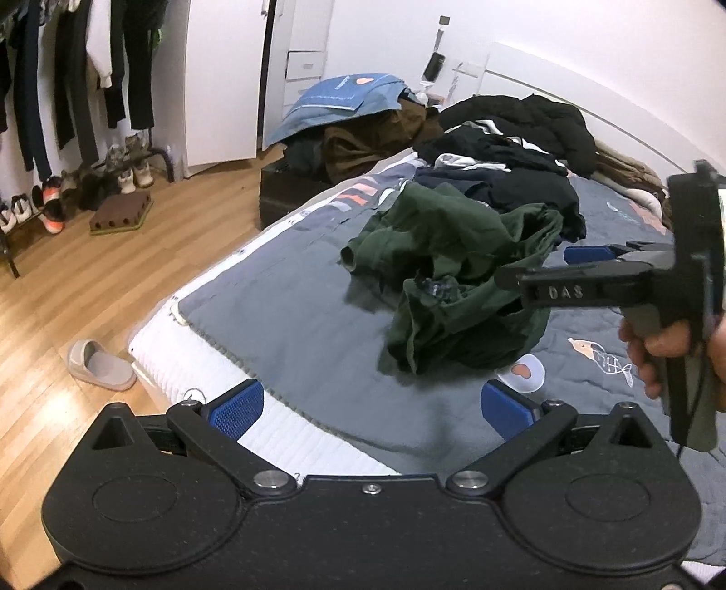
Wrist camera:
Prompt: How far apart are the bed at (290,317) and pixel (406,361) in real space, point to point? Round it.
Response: Straight-line distance, the bed at (290,317) to pixel (406,361): 14 cm.

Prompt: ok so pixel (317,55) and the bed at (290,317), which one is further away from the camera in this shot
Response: Comparing the bed at (290,317) and pixel (317,55), the more distant object is pixel (317,55).

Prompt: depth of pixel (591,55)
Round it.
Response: Looking through the camera, pixel (591,55) is about 119 cm away.

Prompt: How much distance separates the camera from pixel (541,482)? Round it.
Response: In this image, the depth of pixel (541,482) is roughly 5 cm.

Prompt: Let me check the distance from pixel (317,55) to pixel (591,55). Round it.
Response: The real-world distance between pixel (317,55) and pixel (591,55) is approximately 171 cm.

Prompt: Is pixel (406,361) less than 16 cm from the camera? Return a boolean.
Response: false

